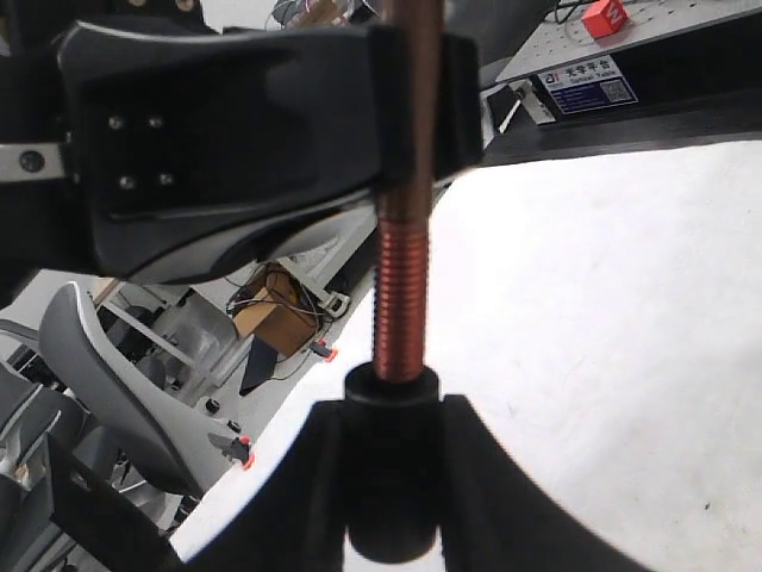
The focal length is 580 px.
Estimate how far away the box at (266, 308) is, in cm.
302.6
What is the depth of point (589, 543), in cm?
7.0
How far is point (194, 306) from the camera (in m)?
4.16
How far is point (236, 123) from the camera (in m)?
0.11
